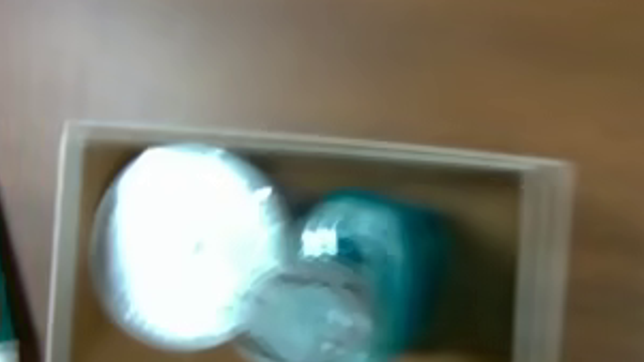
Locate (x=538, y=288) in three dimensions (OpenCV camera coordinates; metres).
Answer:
(0.109, 0.054, 0.338)

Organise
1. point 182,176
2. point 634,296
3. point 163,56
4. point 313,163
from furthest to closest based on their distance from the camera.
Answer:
point 163,56 → point 313,163 → point 634,296 → point 182,176

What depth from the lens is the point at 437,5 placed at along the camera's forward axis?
362 mm

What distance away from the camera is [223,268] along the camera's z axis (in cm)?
29.7

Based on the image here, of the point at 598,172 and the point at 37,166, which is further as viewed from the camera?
the point at 37,166

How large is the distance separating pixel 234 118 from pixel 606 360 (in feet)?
0.759

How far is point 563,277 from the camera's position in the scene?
335 mm

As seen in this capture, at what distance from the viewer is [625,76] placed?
1.095 ft

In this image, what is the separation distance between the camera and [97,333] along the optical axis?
39.7cm

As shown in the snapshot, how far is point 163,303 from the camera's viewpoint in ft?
0.991

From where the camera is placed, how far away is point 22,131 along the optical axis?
1.367 feet

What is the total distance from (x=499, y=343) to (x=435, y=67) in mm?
146

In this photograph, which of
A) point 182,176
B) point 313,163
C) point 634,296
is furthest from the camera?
point 313,163

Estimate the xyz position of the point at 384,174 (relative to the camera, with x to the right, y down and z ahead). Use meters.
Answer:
(0.033, -0.003, 0.363)

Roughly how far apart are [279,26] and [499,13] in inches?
4.57

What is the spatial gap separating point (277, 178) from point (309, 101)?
44 mm

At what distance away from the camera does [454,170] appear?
0.353 m

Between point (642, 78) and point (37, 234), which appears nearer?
point (642, 78)

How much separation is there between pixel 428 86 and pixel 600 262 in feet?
0.412

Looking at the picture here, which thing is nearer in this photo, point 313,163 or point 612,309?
point 612,309

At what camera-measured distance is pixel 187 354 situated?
1.254ft

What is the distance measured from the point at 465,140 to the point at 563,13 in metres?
0.082

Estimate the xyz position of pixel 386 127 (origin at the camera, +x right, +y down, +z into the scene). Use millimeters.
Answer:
(35, -28, 364)
